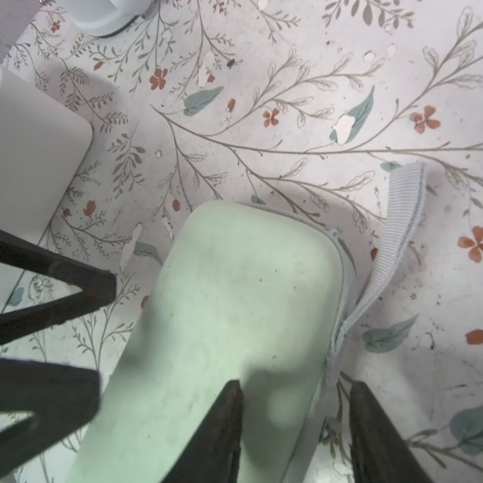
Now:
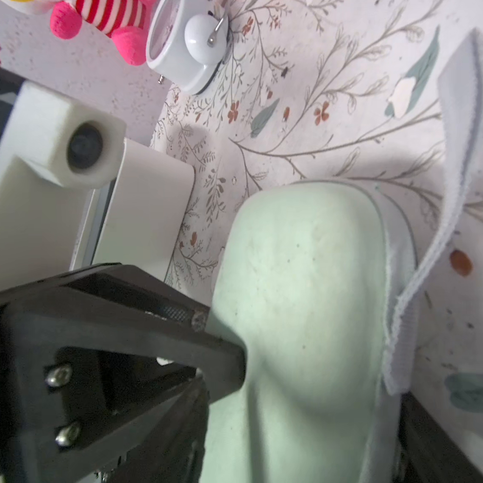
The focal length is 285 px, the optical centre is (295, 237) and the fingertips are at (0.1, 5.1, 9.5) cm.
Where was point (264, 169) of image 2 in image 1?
[201, 151]
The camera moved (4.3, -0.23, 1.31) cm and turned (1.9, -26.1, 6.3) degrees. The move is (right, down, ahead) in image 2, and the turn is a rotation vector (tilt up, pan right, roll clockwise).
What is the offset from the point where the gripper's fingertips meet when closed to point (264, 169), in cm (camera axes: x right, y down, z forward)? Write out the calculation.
Match in image 1: (201, 151)
Lens distortion: small
Without the rotation = (201, 151) rotated by (-1.9, 26.1, -6.3) degrees = (326, 168)
Shift in x = 326 - 264 = 62 px
Pixels from centre = 326 - 295 = 31 px
Depth = (focal length * move right - pixels from centre * move ahead) / shift = (285 * 4.3 - 31 * 1.31) / 62 = (1225.5 - 40.61) / 62 = 1184.89 / 62 = 19.1 cm
Right of the camera ~ -2.1 cm
Down from the camera ~ -4.3 cm
From the fingertips = (right, down, depth) - fingertips = (-2.1, -4.3, 19.1) - (0.1, 5.1, 9.5) = (-2.2, -9.4, 9.6) cm
Between the fingers? no
